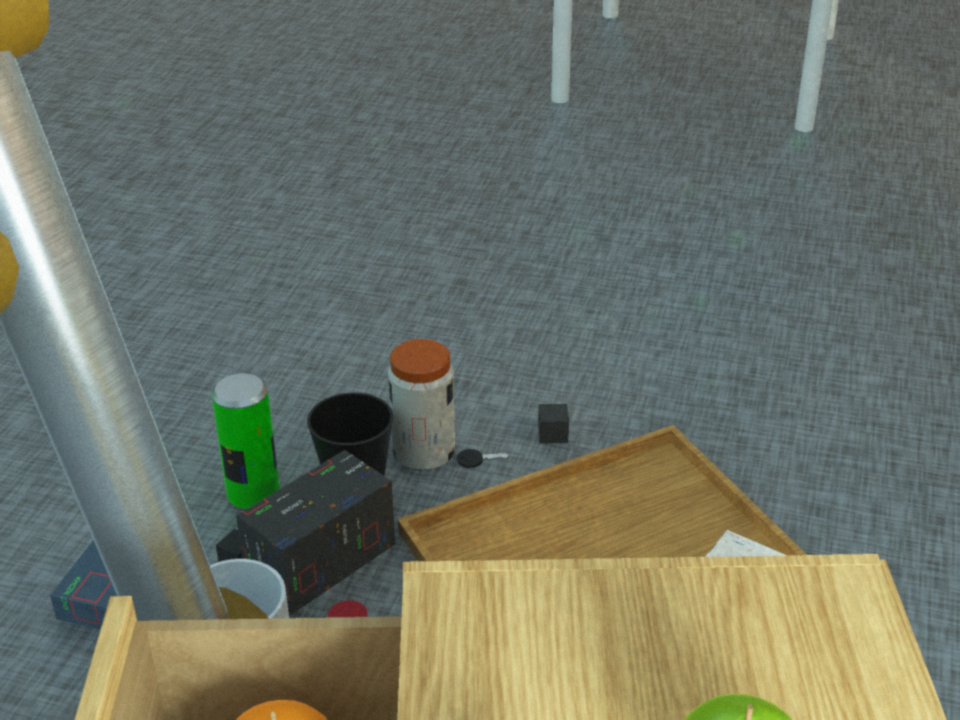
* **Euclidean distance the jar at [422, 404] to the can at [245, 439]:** 0.18 m.
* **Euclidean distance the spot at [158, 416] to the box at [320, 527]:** 0.35 m.
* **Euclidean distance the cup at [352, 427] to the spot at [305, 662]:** 0.59 m.
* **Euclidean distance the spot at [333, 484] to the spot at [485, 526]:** 0.16 m.
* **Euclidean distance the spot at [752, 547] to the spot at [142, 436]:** 0.47 m.
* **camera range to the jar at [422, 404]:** 1.31 m.
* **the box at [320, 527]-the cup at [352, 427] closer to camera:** The box.
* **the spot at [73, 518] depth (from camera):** 1.31 m.
